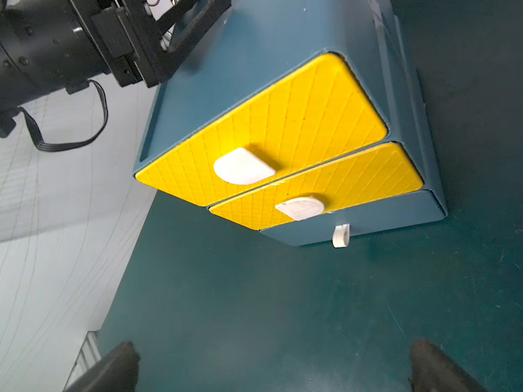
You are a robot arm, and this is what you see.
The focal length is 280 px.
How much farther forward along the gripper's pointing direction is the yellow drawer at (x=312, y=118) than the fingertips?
around 9.8 cm
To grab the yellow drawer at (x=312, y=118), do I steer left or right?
right
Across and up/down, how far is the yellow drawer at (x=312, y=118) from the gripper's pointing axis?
2.6 cm to the right / 5.6 cm up
